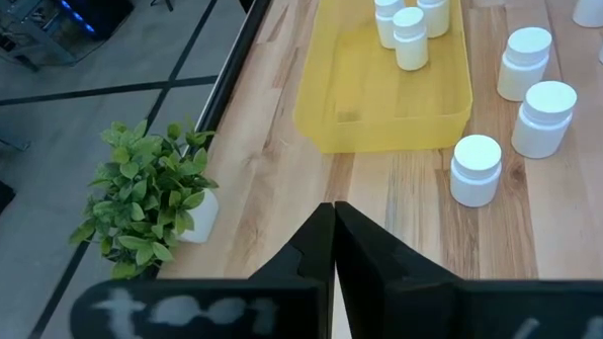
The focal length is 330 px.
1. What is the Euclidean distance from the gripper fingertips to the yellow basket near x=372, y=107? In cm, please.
The yellow basket near x=372, y=107 lies roughly 33.6cm from the fingertips.
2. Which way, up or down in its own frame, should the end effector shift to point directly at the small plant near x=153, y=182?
In the tool frame, the vertical direction toward the small plant near x=153, y=182 is down.
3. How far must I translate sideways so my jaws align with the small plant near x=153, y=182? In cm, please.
To be in line with the small plant near x=153, y=182, the fingertips should slide 16.3cm to the left.
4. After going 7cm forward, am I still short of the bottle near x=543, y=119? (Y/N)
Y
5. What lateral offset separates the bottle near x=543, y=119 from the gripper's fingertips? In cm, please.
Laterally, the bottle near x=543, y=119 lies away from the gripper tips by 19.2cm to the right.
